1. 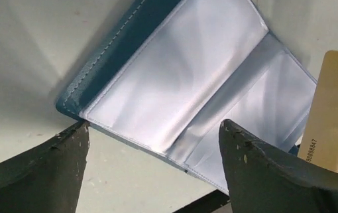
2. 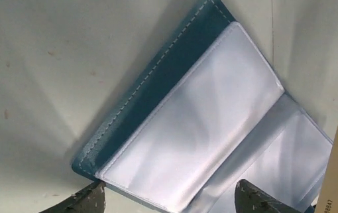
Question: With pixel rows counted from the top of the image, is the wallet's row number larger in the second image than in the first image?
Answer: yes

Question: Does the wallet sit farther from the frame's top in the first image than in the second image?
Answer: no

